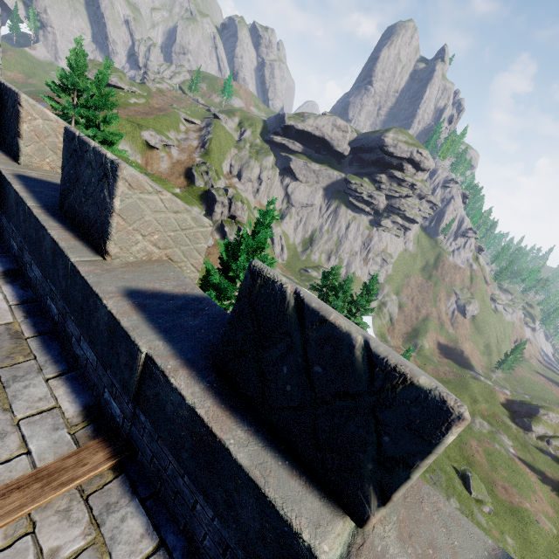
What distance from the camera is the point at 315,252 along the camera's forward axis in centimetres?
7875

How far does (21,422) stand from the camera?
226 centimetres

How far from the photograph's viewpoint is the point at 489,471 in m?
42.9

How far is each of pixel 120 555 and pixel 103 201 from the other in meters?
2.77

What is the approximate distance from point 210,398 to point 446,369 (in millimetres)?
79600

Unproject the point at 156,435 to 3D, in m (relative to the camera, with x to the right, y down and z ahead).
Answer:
(-0.91, 1.15, 2.06)

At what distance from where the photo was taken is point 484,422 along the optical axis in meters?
55.4

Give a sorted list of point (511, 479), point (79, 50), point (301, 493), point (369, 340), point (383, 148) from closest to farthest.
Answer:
point (369, 340) → point (301, 493) → point (79, 50) → point (511, 479) → point (383, 148)

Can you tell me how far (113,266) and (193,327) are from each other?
3.64 feet

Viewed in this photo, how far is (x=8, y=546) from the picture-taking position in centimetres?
168

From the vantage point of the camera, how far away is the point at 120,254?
2873mm

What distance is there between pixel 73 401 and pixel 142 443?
89 cm

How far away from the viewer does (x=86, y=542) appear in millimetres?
1829

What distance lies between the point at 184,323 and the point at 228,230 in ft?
154

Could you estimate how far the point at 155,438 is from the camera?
6.84 feet

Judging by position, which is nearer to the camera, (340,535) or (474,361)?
(340,535)

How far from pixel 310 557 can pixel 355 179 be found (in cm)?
8475

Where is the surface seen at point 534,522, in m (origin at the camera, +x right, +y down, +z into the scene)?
(34.48, 32.83, 37.72)

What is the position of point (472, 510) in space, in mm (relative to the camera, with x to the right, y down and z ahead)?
(22280, 26605, 32188)

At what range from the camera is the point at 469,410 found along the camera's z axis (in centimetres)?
5672

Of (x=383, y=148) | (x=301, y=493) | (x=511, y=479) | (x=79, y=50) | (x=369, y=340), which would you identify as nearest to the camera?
(x=369, y=340)

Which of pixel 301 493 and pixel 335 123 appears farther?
pixel 335 123

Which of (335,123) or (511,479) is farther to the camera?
(335,123)
